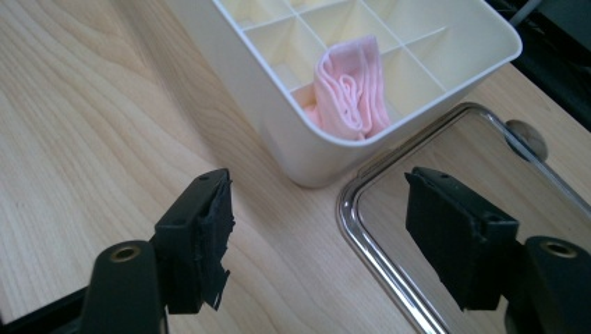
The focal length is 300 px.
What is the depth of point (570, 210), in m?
0.263
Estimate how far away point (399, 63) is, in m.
0.241
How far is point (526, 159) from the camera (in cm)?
27.8
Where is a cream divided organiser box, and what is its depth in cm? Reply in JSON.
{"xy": [264, 39], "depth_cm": 22.2}
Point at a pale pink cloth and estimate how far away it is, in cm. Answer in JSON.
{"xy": [347, 113], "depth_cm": 17.1}
